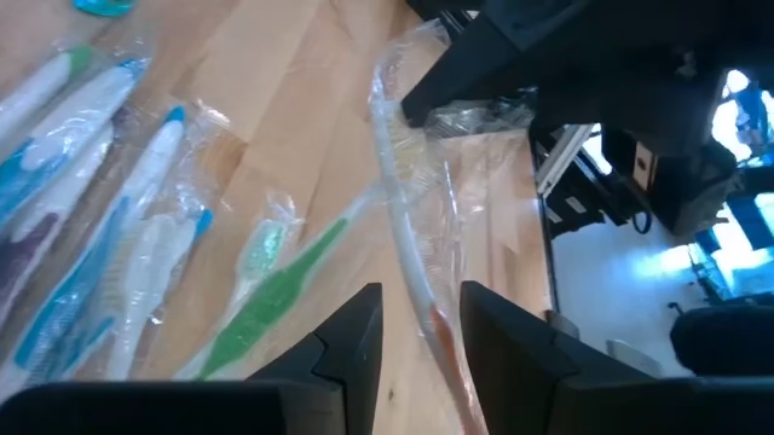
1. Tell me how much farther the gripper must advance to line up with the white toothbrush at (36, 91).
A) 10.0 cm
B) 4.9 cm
B)
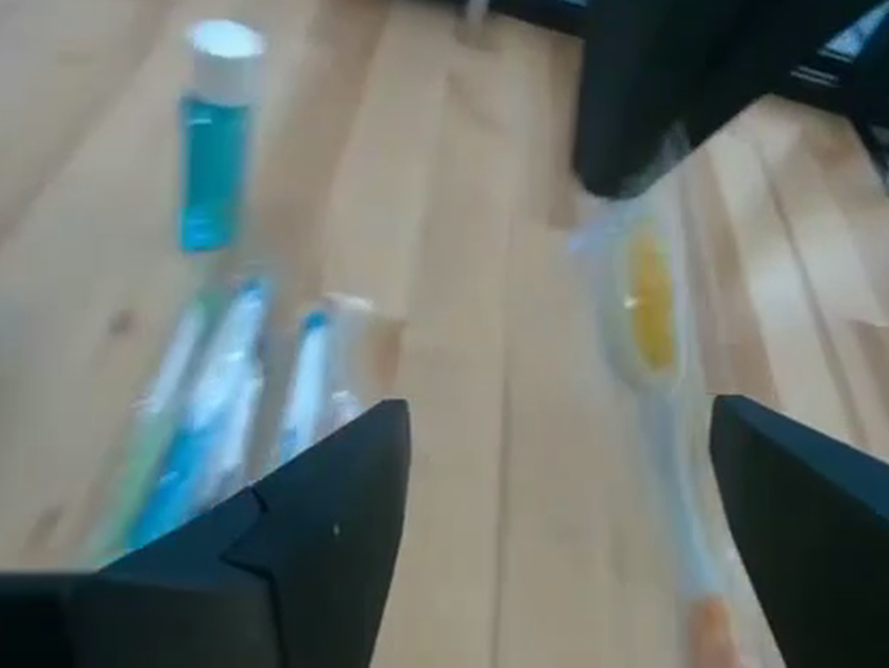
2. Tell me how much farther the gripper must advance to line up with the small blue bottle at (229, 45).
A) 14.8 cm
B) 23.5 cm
A)
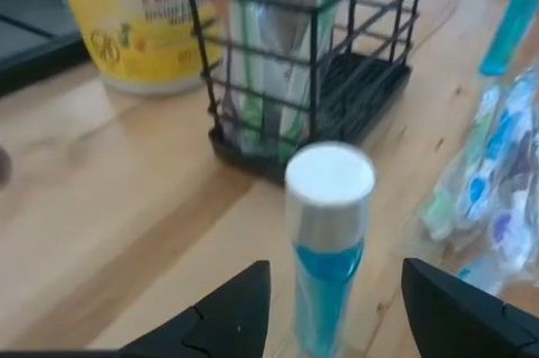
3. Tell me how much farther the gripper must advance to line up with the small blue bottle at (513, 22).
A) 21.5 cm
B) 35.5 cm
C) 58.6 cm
A)
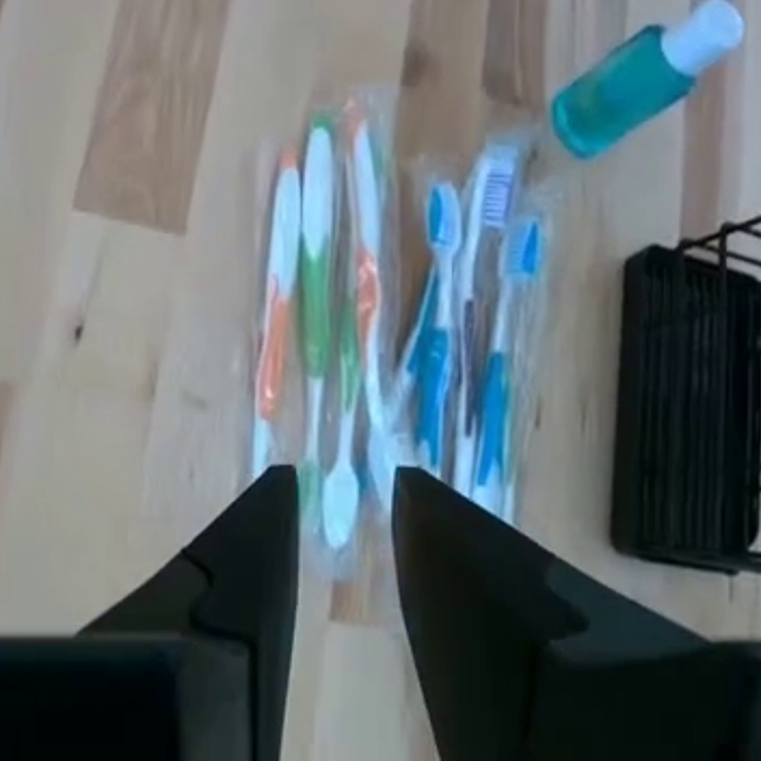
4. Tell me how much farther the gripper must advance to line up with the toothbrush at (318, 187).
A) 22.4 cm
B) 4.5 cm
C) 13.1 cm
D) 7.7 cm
A)
